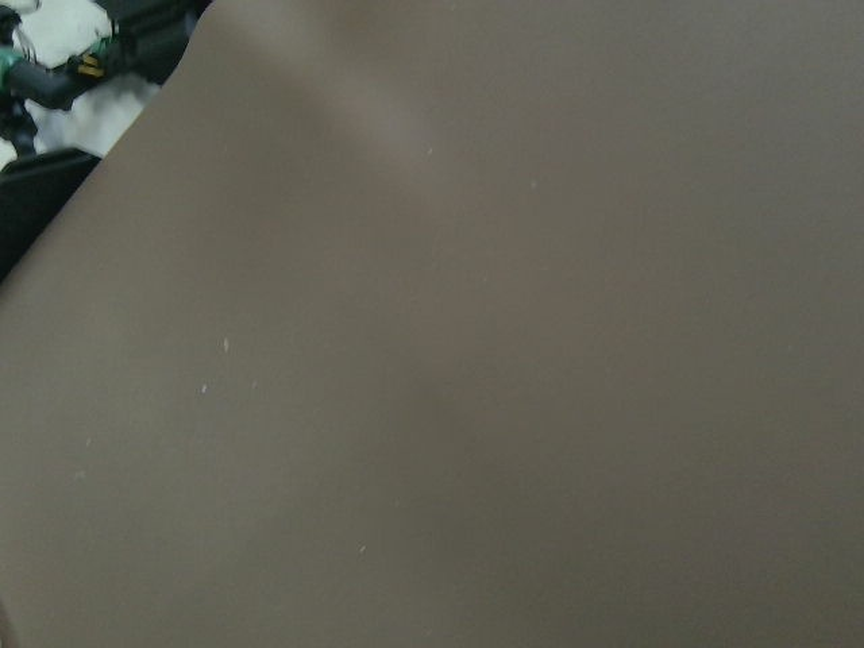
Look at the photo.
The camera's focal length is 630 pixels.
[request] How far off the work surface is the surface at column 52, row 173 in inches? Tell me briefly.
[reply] It's 0.9 inches up.
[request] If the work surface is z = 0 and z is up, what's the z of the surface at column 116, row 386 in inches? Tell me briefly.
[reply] Its height is 0.0 inches.
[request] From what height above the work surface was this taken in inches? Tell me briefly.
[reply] The camera is at 13.2 inches.
